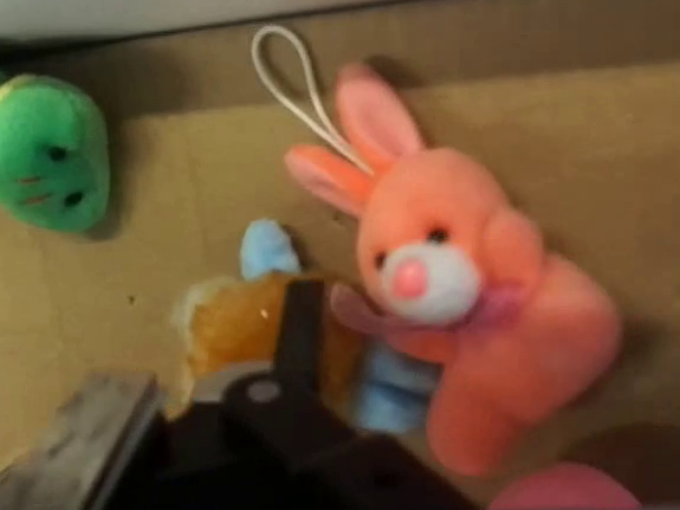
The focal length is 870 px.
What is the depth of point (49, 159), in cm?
21.4
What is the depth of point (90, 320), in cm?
25.0
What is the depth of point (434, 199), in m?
0.181
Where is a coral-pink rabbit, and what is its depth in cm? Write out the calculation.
Position in the image: (500, 314)
Edges: (329, 151), (553, 412)
Apparent span = sqrt((553 - 329)^2 + (412 - 151)^2) = 344 px
True span ≈ 7.8 cm
Depth = focal length * true span / apparent span = 870 * 7.8 / 344 = 19.7 cm
